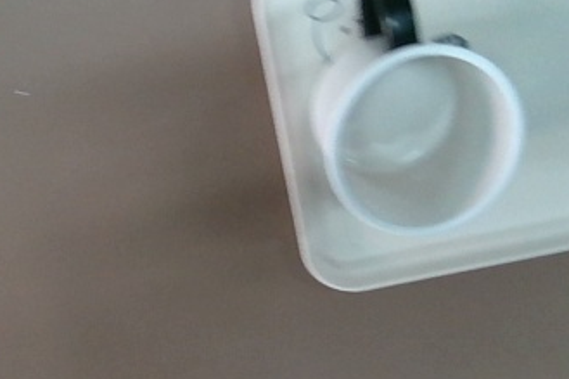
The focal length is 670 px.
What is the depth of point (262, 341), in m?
0.465
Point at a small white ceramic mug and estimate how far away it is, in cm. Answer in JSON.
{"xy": [415, 122], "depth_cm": 40.6}
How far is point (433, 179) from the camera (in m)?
0.386
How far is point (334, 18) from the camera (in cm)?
38.2
